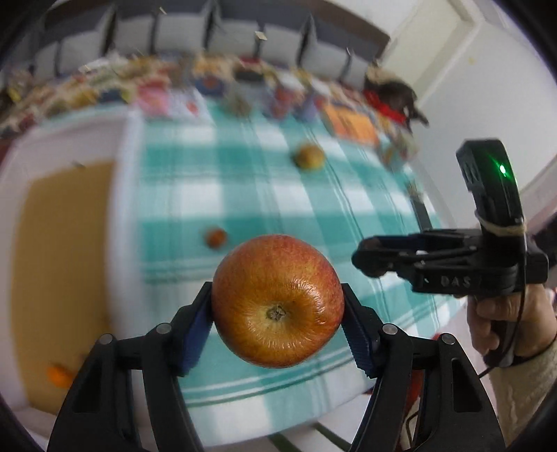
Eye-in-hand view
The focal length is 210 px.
How far back from the lens is the yellow-green fruit located at [309, 157], in centimetres? Round it. Reply in plain English.

The distance between the lens and the yellow-green fruit located at [309, 157] is 42 centimeters.

How far off is the red-orange apple located at [277, 302] from whoever took this picture, in centimetres? Round it. Reply in plain English.

The depth at the red-orange apple located at [277, 302] is 8 centimeters.

What depth would a depth sensor at the camera report for the small reddish fruit located at [216, 237], in centimetres? Round it. Reply in plain English.

The small reddish fruit located at [216, 237] has a depth from the camera of 30 centimeters.

Which is nearest the camera out of point [173, 135] and the white tray located at [127, 208]? Reply in plain English.

When point [173, 135] and the white tray located at [127, 208] are compared by distance to the camera, the closer is the white tray located at [127, 208].

What depth would a depth sensor at the camera report for point [219, 411], in centimetres? Round it. Reply in plain English.

The distance between the lens and point [219, 411] is 20 centimeters.

What's the z-distance of point [389, 254] from the camera, in centimetres? Round it. Reply in plain English.

The z-distance from the camera to point [389, 254] is 16 centimeters.

